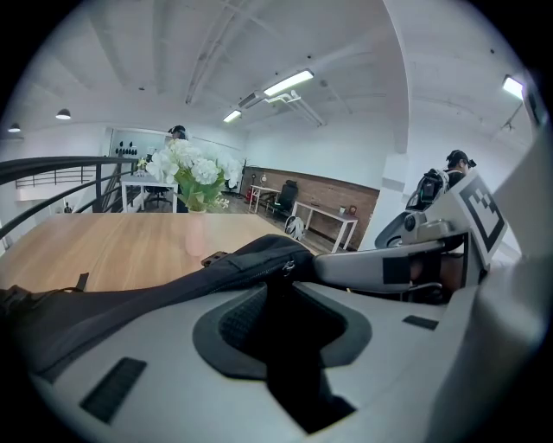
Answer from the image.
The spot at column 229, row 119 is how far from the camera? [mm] 3640 millimetres, roughly.
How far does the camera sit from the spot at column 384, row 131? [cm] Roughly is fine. It's roughly 184 centimetres from the lens.
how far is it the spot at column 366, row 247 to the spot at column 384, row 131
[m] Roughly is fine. 2.36 metres
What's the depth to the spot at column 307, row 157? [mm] About 3174 millimetres from the camera.
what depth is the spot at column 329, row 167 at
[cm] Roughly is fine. Around 279 centimetres.
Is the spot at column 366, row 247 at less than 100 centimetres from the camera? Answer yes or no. No
